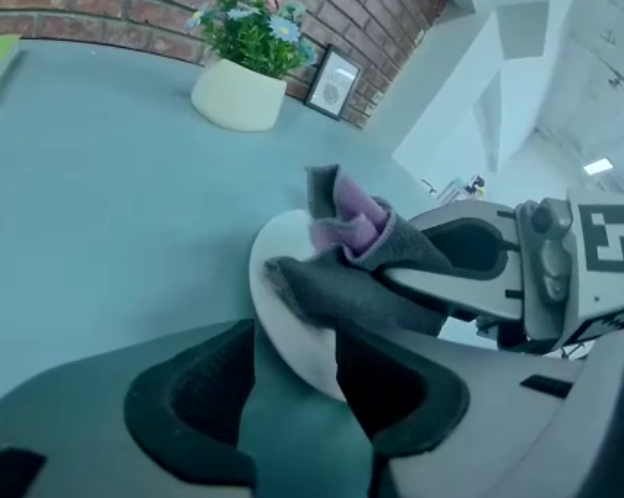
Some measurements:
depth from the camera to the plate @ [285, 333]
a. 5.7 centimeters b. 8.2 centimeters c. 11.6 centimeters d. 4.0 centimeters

c.

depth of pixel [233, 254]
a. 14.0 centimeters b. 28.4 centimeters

a.

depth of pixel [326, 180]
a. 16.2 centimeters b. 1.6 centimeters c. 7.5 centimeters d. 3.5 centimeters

a.

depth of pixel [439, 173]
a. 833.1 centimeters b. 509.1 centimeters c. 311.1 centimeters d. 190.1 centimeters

d.

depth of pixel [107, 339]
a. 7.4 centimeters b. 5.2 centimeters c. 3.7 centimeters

a.

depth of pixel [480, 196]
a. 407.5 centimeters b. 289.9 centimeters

b.

